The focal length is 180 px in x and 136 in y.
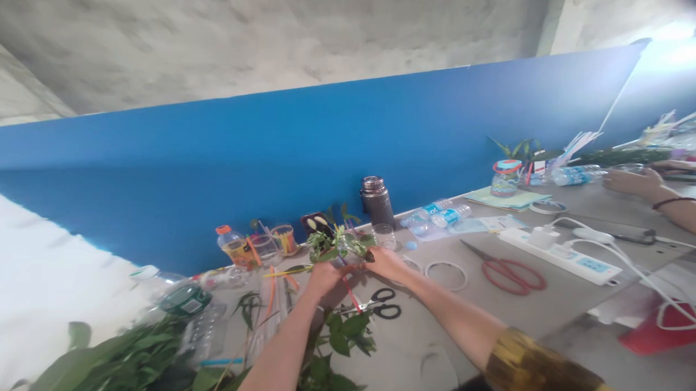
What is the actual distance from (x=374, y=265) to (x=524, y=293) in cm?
31.0

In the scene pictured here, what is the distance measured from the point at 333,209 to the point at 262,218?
216 mm

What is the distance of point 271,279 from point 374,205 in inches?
16.25

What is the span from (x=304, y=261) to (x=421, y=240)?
380mm

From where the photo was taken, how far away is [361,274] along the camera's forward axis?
1.524ft

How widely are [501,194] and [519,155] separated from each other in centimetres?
22.5

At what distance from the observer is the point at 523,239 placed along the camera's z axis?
42.5 centimetres

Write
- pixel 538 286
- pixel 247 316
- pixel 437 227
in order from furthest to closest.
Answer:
pixel 437 227 → pixel 247 316 → pixel 538 286

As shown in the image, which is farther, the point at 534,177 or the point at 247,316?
the point at 534,177

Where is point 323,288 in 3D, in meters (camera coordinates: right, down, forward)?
(-0.050, 0.257, 0.368)

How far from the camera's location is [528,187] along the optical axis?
694mm

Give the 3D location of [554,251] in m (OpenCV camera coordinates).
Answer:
(0.470, 0.169, 0.367)

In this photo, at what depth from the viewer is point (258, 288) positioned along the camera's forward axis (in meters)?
0.497

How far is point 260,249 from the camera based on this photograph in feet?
1.918

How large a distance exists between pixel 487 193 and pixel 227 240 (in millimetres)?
978

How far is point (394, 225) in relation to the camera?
24.26 inches

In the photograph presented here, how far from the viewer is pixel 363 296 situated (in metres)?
0.398

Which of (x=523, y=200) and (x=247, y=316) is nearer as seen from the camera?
(x=247, y=316)

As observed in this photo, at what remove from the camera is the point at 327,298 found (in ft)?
1.361

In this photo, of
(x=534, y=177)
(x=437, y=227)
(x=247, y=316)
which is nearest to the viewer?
(x=247, y=316)

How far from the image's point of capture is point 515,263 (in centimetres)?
39.3

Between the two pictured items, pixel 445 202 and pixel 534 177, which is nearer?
pixel 445 202

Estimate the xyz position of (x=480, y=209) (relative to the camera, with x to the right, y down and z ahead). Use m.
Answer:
(0.482, 0.070, 0.603)
